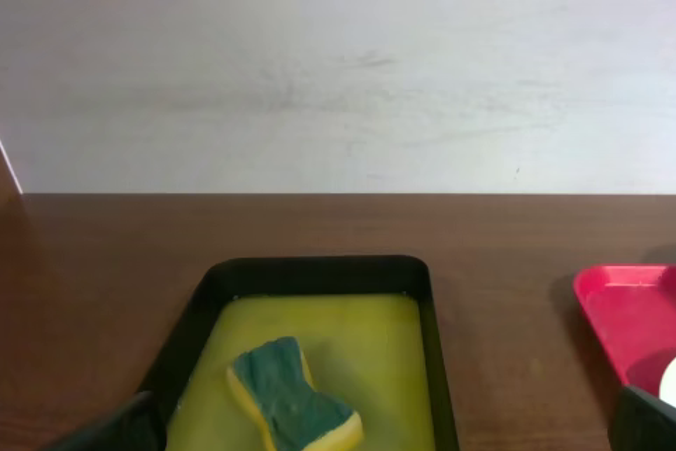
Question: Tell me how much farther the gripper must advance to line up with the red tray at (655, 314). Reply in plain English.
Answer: Something like 0.258 meters.

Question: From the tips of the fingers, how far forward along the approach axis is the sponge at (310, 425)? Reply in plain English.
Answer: Approx. 0.122 meters.

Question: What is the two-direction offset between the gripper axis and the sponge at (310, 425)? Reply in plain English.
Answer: Shift it 0.047 meters to the left and 0.133 meters down.

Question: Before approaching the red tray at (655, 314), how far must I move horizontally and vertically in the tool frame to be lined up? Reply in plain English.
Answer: Aligning the claw with the red tray at (655, 314) in the gripper frame takes 0.229 meters to the right and 0.147 meters down.

